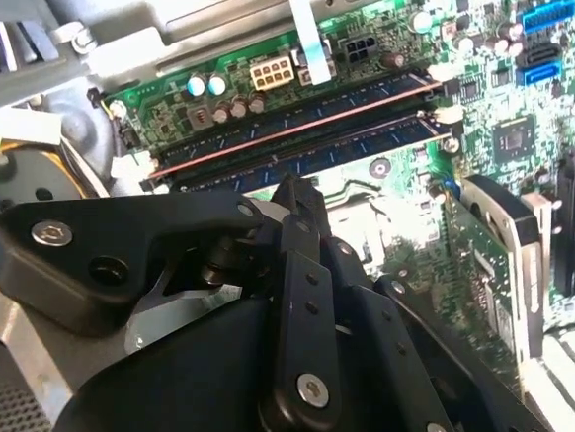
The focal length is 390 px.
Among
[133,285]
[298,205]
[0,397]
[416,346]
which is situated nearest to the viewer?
[133,285]

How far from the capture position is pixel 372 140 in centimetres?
18.2

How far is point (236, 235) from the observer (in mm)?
107

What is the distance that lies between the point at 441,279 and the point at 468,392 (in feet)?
0.585

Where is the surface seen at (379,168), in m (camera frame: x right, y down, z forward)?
(0.051, -0.026, 0.214)

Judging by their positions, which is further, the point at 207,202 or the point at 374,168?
the point at 374,168

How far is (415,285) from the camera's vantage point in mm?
256

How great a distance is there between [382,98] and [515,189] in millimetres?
113

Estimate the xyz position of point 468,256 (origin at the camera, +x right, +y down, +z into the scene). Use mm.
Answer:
(97, 22, 208)

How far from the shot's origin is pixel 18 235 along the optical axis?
2.54 inches

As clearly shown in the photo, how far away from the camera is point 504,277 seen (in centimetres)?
17.1

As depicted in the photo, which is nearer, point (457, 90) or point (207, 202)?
point (207, 202)

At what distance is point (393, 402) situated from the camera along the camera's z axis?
0.069 m

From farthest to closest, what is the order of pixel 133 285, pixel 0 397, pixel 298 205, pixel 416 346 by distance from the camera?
pixel 0 397 → pixel 298 205 → pixel 416 346 → pixel 133 285

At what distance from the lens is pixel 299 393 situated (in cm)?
6.0

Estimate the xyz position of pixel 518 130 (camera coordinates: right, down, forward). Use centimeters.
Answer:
(12.2, -4.5, 20.5)

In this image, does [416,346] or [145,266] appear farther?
[416,346]

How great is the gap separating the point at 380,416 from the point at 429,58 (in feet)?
0.550

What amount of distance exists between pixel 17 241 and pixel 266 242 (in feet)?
0.197

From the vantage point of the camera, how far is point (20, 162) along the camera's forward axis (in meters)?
0.216

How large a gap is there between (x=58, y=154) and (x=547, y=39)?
0.250 meters

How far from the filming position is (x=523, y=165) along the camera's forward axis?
216mm

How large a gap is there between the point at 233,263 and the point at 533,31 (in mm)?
177
